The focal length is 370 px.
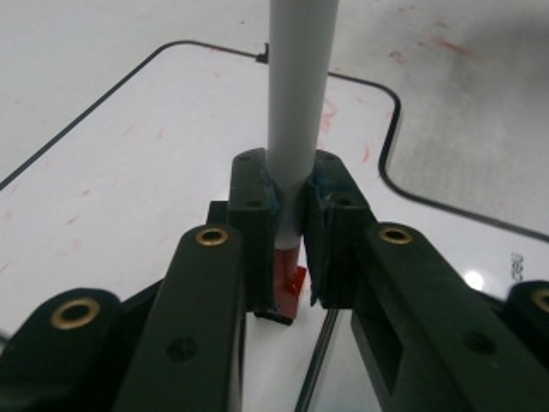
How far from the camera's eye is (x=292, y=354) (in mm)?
126

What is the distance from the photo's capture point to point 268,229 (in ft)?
0.26

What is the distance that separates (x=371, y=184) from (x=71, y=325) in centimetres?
14.5

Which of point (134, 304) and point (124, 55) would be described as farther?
point (124, 55)

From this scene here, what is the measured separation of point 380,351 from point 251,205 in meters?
0.04

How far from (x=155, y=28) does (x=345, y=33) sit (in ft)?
0.47

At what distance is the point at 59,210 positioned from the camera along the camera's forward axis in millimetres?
161

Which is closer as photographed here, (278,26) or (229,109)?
(278,26)

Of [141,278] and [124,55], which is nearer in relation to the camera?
[141,278]

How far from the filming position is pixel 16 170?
175 millimetres

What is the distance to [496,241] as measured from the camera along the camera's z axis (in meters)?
0.16

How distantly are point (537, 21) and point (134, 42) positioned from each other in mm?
312

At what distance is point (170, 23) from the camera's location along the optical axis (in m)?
0.28

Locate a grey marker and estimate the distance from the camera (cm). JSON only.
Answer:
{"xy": [299, 103], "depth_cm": 8.1}

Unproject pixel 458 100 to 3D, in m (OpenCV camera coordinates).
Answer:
(0.111, -0.064, 0.227)

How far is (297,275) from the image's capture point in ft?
0.37

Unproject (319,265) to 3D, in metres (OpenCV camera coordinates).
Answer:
(0.010, 0.013, 0.085)

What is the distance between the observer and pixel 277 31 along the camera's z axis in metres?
0.07
